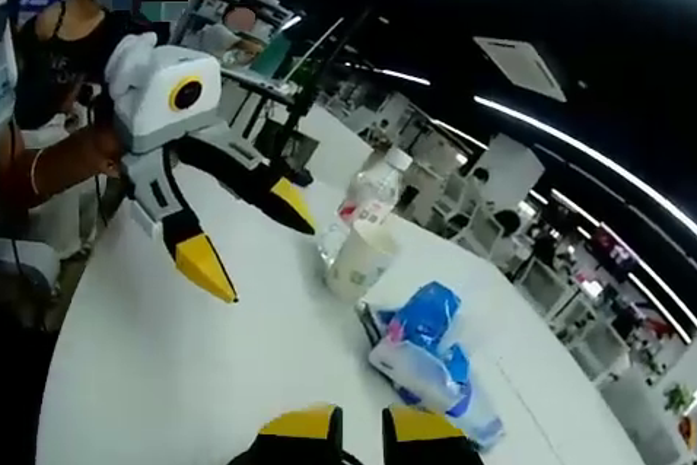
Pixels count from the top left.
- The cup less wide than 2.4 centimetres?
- No
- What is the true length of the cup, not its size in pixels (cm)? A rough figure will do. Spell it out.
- Ten centimetres
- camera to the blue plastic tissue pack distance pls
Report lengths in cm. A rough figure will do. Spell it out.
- Twenty-eight centimetres
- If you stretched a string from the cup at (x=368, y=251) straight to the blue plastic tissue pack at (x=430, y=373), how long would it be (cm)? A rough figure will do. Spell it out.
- Fifteen centimetres
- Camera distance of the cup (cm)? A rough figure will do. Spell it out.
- Thirty-five centimetres
